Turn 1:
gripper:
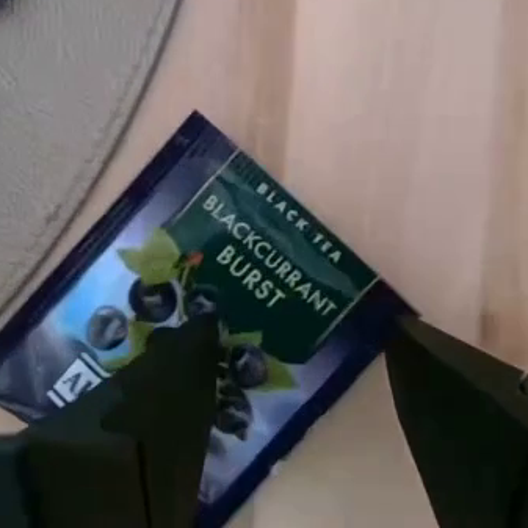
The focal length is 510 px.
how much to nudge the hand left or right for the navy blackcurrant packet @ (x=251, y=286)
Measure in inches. left by 0.5 inches
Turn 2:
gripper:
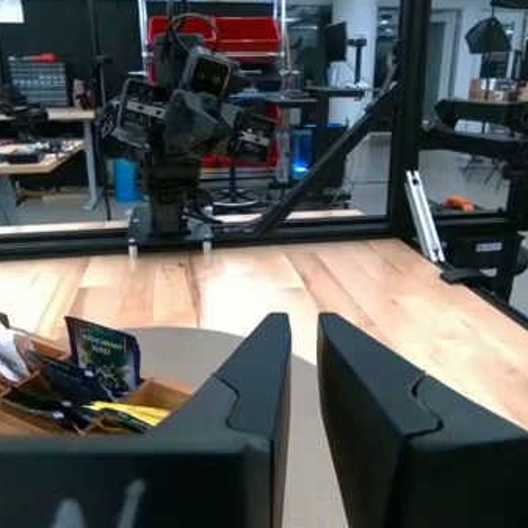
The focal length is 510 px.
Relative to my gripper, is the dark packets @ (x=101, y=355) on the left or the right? left
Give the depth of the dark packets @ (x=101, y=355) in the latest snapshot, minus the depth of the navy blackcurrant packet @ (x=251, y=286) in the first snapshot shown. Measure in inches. 9.5 inches
